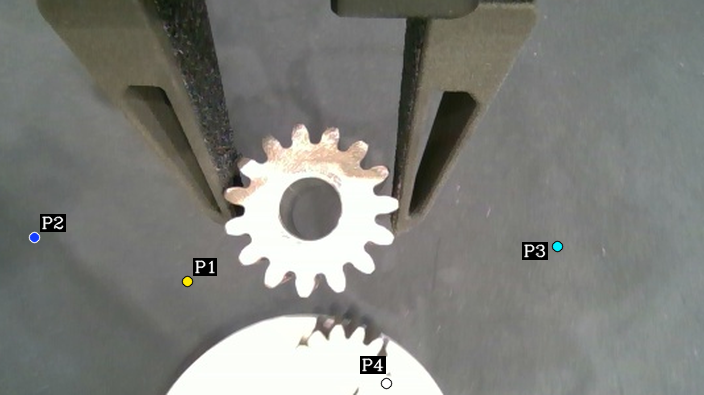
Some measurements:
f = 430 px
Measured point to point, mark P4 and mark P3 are 10 cm apart.
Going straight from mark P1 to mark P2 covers 7 cm.
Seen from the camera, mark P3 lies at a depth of 19 cm.
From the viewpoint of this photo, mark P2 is 19 cm away.
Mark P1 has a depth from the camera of 19 cm.
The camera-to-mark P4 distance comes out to 18 cm.
